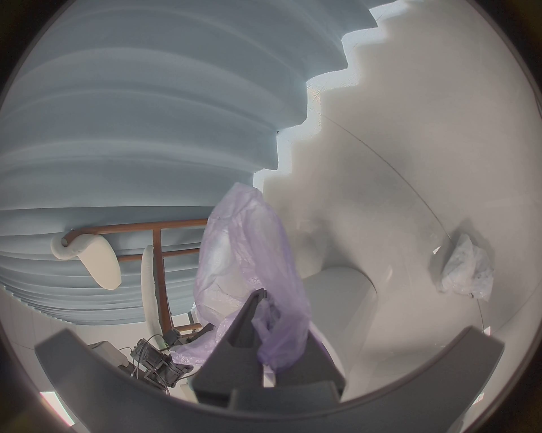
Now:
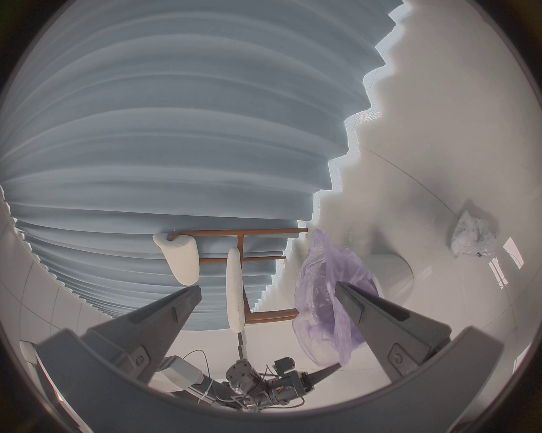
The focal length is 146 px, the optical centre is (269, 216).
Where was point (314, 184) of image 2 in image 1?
[254, 161]
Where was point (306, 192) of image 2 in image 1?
[245, 171]
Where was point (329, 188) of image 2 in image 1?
[275, 167]
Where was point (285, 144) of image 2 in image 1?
[212, 98]
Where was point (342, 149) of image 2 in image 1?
[298, 116]
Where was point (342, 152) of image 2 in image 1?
[297, 121]
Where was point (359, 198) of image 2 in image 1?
[314, 187]
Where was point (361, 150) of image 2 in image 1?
[324, 122]
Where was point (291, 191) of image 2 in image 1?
[223, 169]
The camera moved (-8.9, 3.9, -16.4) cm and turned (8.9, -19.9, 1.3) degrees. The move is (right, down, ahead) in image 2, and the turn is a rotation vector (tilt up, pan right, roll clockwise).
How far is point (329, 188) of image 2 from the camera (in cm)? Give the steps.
In image 1: (275, 167)
Lens distortion: small
Without the rotation = (275, 167) rotated by (-8.9, 19.9, -1.3) degrees = (327, 188)
Disparity in x = 327 - 329 = -2 px, too small to triangulate
Estimated depth: about 63.0 cm
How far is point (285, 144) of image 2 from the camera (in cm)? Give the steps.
In image 1: (212, 98)
Lens distortion: too large to triangulate
Estimated depth: about 50.6 cm
